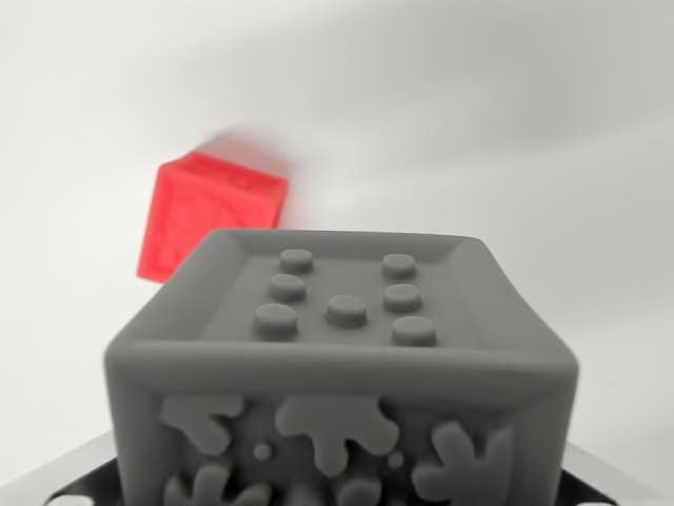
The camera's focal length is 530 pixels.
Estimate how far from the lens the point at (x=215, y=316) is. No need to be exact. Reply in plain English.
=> I'd estimate 3 inches.
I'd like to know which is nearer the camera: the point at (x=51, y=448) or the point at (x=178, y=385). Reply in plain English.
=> The point at (x=178, y=385) is the nearer one.
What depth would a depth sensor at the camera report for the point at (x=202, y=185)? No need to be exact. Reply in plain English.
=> Estimated at 9 inches.
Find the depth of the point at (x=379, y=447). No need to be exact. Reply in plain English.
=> Looks like 3 inches.
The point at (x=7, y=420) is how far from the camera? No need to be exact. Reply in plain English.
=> 13 inches from the camera.
